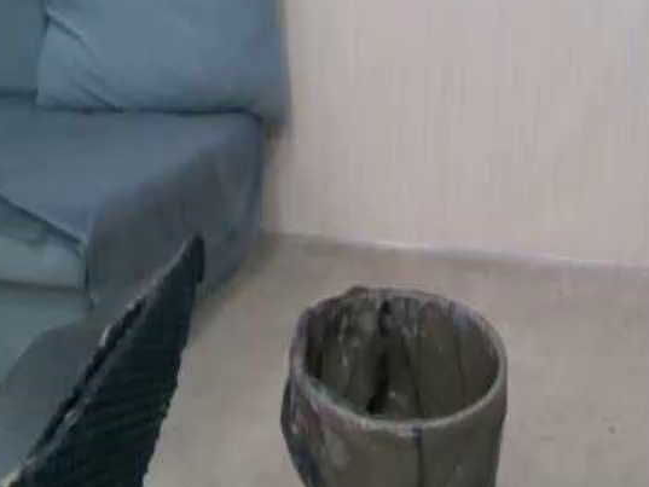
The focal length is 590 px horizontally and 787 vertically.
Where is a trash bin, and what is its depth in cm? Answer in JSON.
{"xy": [397, 456], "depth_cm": 56.6}
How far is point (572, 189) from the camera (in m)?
1.620
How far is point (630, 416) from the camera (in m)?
1.072
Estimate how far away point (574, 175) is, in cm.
161.0
